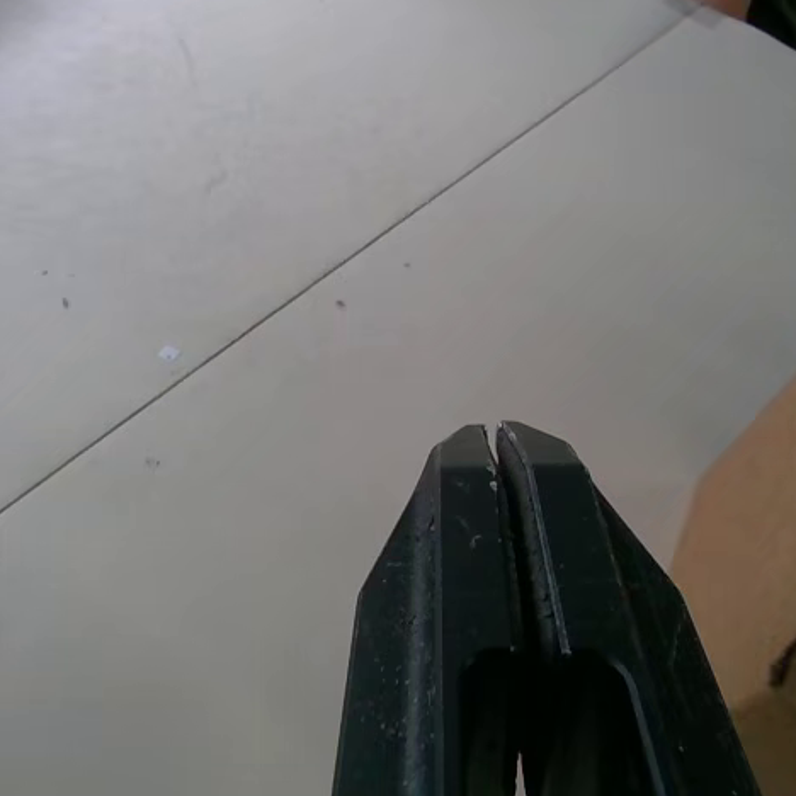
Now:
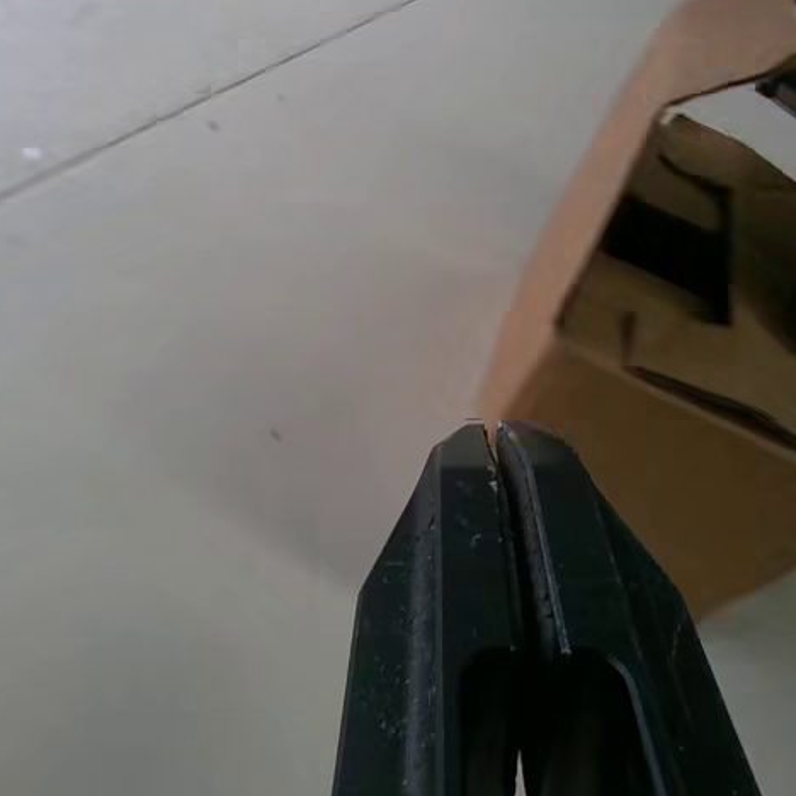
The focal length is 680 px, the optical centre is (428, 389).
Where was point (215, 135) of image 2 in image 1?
[344, 315]
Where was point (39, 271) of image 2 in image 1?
[182, 500]
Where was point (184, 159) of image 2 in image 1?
[316, 347]
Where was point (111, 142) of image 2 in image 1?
[244, 332]
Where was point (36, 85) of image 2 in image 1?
[169, 269]
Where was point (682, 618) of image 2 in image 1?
on the gripper
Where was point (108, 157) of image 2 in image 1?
[241, 351]
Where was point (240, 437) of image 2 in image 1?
hidden
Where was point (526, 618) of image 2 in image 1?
on the gripper
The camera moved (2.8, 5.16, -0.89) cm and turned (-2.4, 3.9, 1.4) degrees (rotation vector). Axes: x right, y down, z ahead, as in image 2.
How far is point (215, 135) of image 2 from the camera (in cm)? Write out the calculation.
In image 1: (344, 315)
Lens distortion: small
Without the rotation = (344, 315) rotated by (2.4, -3.9, -1.4) degrees = (294, 288)
Disparity in y = 288 - 135 = 153 px
Pixels from centre = 288 - 389 = -101 px
Depth = (focal length * move down - pixels from centre * move ahead) / disparity = (680 * 5.16 - (-101) * (-0.89)) / 153 = (3508.8 - 89.89) / 153 = 3418.91 / 153 = 22.3 cm
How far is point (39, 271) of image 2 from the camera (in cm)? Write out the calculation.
In image 1: (182, 500)
Lens distortion: small
Without the rotation = (182, 500) rotated by (2.4, -3.9, -1.4) degrees = (133, 480)
Disparity in y = 480 - 271 = 209 px
Pixels from centre = 480 - 389 = 91 px
Depth = (focal length * move down - pixels from centre * move ahead) / disparity = (680 * 5.16 - 91 * (-0.89)) / 209 = (3508.8 - (-80.99)) / 209 = 3589.79 / 209 = 17.2 cm
